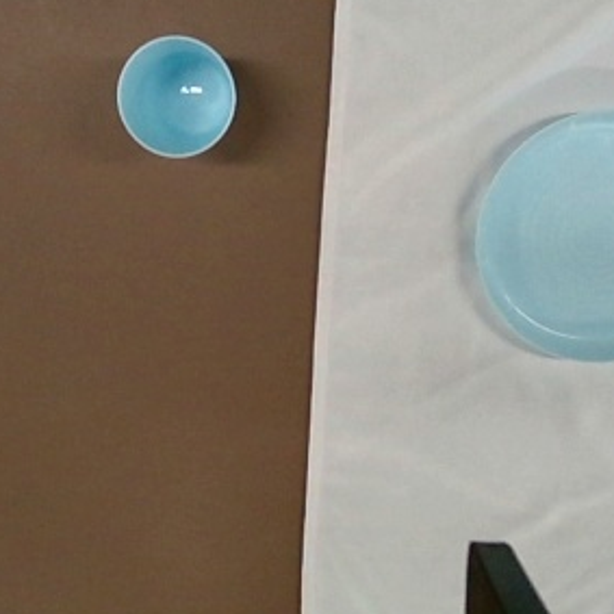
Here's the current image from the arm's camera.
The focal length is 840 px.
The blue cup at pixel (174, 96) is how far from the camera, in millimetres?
Roughly 608 millimetres

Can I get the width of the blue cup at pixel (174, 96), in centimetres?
Roughly 8.5 centimetres

